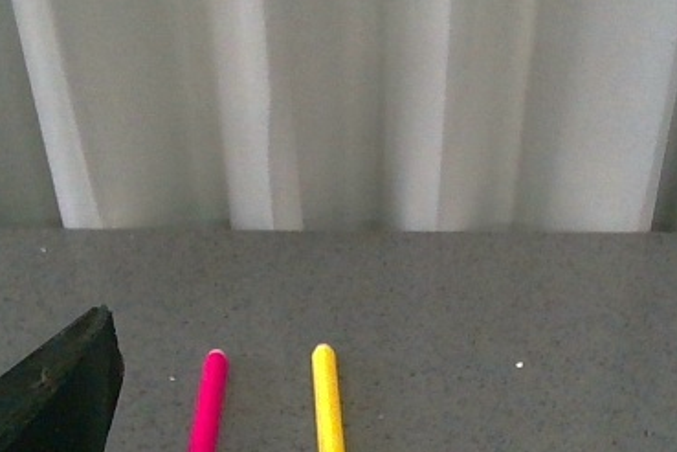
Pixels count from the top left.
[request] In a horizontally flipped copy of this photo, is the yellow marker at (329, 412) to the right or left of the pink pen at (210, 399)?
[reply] left
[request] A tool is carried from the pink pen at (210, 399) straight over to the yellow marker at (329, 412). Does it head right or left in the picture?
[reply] right
